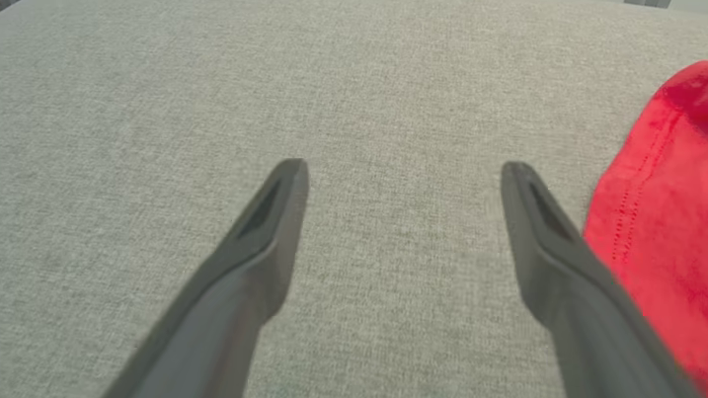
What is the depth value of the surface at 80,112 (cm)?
The depth is 25.1 centimeters.
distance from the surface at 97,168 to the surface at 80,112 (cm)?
~4.8 centimeters
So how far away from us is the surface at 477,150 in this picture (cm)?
Roughly 22.7 centimeters.
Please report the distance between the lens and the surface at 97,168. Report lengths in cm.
Its depth is about 22.3 centimeters.
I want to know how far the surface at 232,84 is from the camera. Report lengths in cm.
Close to 26.5 centimeters.
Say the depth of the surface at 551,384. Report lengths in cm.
About 15.9 centimeters from the camera.
